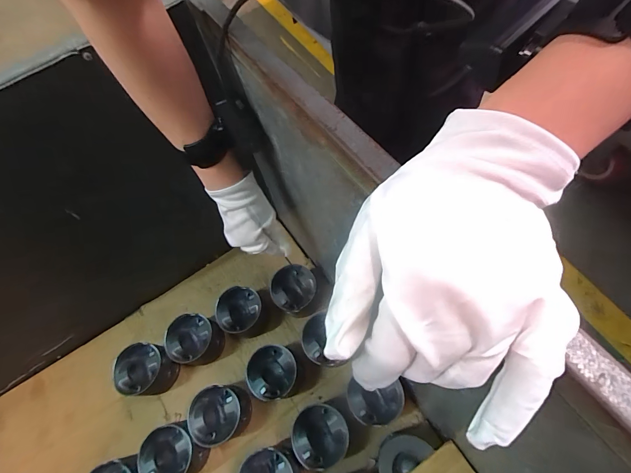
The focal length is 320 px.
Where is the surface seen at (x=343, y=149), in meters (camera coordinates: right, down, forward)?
(0.020, -0.061, 0.223)

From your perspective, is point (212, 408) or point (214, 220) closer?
point (212, 408)

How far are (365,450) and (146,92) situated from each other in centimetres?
58.0

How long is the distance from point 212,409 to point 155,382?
0.372ft

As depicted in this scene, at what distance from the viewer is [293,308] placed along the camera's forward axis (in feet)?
1.954

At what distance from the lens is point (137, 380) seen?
1.835 feet

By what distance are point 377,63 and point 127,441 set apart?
75.0 centimetres

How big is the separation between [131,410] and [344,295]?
24.61 inches

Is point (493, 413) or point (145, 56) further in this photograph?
point (145, 56)

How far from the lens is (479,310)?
0.130 metres

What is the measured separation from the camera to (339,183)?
261mm

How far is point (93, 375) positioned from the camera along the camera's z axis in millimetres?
617

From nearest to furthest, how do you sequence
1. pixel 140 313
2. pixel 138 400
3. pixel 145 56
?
pixel 145 56
pixel 138 400
pixel 140 313

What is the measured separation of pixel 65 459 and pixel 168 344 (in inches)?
10.36

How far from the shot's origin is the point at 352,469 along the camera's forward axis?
507mm

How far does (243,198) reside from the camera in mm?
421

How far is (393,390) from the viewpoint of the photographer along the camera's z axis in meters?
0.493

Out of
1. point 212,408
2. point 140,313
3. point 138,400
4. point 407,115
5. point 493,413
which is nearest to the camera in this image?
point 493,413

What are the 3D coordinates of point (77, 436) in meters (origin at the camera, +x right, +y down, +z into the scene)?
(-0.430, 0.362, 0.571)

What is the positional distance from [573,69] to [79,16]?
1.160 feet

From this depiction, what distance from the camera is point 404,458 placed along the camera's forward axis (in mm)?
451

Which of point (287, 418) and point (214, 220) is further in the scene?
point (214, 220)

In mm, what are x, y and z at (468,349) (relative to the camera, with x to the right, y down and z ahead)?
(68, 51, 142)
